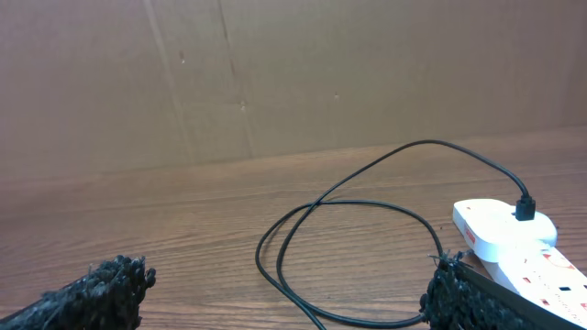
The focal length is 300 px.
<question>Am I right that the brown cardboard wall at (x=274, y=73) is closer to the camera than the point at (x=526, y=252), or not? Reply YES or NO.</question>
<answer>NO</answer>
